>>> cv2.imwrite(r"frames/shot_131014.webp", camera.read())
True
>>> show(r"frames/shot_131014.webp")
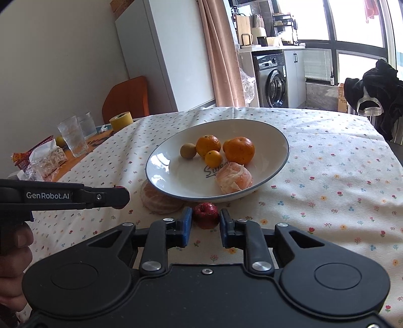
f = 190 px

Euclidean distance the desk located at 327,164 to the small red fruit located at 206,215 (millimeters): 214
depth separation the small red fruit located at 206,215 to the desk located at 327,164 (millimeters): 111
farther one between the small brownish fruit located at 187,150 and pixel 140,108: pixel 140,108
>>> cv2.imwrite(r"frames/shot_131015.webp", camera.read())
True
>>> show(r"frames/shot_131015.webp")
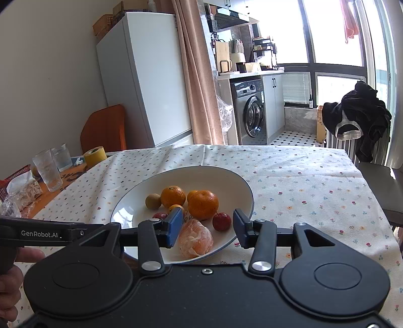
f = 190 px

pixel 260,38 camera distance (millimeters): 2221
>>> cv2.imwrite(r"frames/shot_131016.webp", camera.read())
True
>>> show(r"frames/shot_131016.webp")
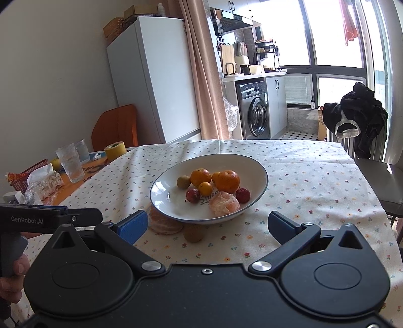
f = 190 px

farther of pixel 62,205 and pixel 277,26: pixel 277,26
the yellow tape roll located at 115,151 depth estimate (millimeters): 619
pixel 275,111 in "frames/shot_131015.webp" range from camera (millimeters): 2303
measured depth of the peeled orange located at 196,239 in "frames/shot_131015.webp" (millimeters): 189
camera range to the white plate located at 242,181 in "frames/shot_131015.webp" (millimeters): 276
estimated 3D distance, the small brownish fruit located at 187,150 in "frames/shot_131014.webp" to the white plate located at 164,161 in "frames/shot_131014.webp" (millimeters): 43
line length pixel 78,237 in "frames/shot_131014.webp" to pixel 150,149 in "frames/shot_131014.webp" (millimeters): 244
